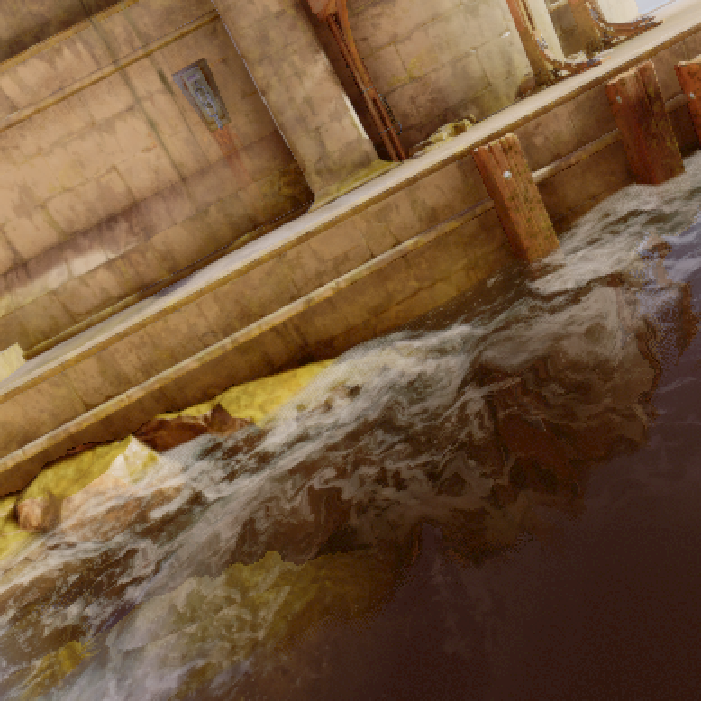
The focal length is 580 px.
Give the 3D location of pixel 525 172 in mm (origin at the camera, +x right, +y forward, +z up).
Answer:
(1934, 6239, 1980)

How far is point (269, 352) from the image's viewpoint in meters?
6.89

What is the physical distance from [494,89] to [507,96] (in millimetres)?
258

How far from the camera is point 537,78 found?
8.39 meters

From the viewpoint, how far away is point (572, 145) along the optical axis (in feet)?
21.9

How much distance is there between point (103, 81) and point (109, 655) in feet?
24.4

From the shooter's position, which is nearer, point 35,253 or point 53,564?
point 53,564

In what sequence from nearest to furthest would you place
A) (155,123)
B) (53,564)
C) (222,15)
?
(53,564) < (222,15) < (155,123)

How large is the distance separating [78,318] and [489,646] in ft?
24.8

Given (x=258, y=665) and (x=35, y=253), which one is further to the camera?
(x=35, y=253)

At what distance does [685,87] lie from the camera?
6.53 m

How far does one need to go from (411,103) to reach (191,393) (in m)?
5.44

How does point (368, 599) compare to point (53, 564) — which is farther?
point (53, 564)

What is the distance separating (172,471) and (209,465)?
455mm

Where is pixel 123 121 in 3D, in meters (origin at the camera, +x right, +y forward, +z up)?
(-3.38, 8.45, 3.43)

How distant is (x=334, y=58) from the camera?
27.8ft

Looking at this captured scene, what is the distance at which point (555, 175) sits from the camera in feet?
22.2

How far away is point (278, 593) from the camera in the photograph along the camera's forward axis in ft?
14.0

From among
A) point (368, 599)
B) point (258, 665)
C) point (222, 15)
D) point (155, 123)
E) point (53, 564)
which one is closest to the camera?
point (258, 665)

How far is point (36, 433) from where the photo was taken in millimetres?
6776

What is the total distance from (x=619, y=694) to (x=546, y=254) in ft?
14.9

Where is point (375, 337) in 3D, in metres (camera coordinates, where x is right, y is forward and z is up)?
(0.31, 7.03, 0.17)

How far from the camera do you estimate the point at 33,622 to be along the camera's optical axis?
633cm
